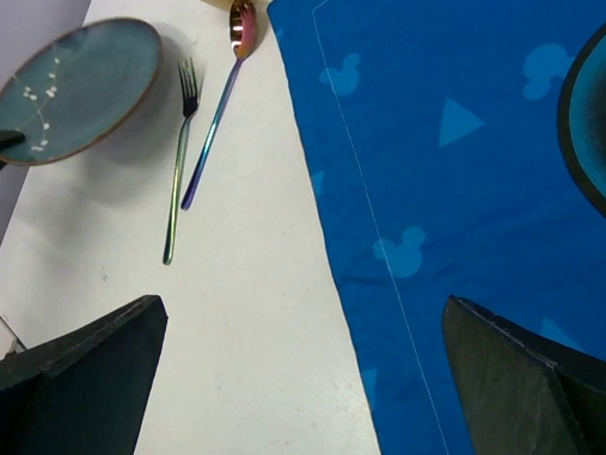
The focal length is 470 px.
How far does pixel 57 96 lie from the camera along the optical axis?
0.525 m

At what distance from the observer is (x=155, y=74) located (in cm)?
47.1

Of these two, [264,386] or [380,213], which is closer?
[380,213]

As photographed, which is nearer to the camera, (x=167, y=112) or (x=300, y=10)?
(x=300, y=10)

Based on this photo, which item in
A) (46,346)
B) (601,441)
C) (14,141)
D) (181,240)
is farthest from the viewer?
(14,141)

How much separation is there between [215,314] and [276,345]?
72 millimetres

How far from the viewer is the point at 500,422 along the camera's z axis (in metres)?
0.102

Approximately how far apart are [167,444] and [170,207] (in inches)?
8.70

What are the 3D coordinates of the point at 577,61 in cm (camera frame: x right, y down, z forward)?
(16.0, -9.7, 27.5)

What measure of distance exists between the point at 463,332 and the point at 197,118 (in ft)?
1.324

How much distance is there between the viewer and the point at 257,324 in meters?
0.373

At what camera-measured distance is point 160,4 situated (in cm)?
56.8

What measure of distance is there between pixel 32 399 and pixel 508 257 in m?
0.254

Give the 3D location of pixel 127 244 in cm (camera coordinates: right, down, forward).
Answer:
(-18.7, 1.8, 50.0)

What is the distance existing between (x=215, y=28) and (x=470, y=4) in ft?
0.893

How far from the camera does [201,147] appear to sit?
1.523 ft

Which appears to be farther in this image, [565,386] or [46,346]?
[46,346]

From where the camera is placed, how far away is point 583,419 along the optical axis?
0.072 metres

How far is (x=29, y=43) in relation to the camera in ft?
2.220

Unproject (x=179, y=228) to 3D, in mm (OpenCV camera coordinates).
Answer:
(-119, 1, 456)

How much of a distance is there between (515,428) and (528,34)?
0.275m

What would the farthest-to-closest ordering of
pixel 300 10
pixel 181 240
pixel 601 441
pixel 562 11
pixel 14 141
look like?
pixel 14 141 → pixel 181 240 → pixel 300 10 → pixel 562 11 → pixel 601 441

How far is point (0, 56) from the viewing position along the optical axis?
0.656 meters
